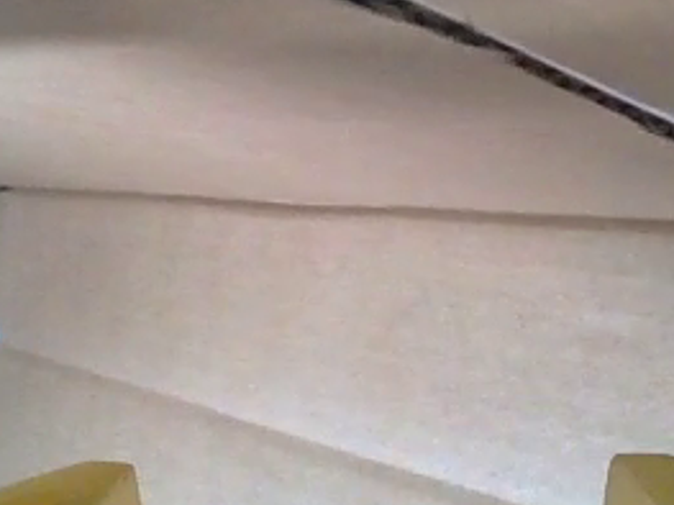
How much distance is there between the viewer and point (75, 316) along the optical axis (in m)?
0.30

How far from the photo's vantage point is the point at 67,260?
0.31m

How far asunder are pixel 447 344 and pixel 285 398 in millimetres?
48

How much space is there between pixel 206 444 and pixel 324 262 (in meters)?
0.06

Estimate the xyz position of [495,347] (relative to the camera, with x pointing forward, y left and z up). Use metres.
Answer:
(0.187, -0.029, -0.017)

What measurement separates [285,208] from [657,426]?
101mm

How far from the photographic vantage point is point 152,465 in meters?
0.26

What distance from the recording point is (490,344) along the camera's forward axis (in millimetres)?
188

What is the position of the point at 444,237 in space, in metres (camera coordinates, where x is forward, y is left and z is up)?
(0.198, -0.021, 0.003)

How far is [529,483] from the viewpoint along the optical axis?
0.590 ft

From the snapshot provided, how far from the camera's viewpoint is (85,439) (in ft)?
0.95

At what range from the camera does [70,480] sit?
0.09 meters

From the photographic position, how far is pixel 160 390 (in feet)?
0.87

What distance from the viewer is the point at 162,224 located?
270mm

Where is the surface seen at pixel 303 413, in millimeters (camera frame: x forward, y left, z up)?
(223, 7, -34)
